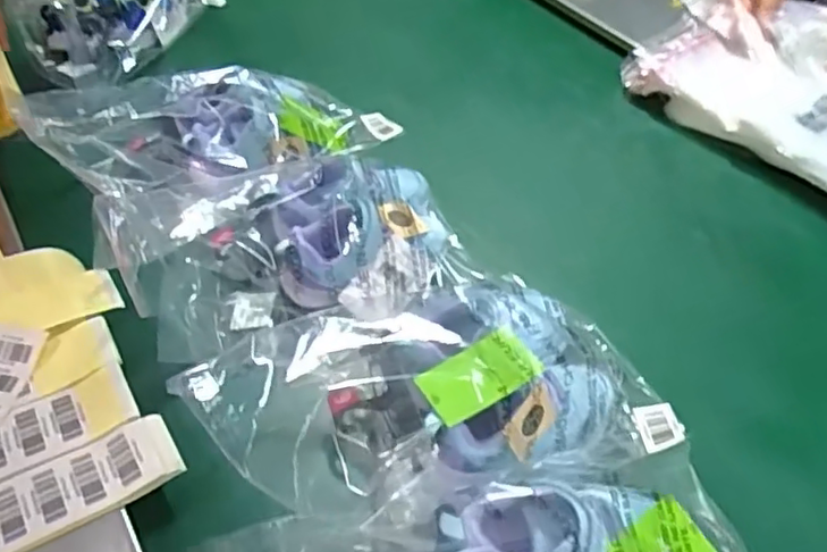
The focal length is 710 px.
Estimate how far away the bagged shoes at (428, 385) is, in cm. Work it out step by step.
Endpoints: (192, 412), (644, 378)
Physical size ≈ 31.9 cm
Apparent size = √((644 − 192)² + (412 − 378)²) = 453 px
Depth = focal length × physical size / apparent size = 710 × 31.9 / 453 = 50.0 cm
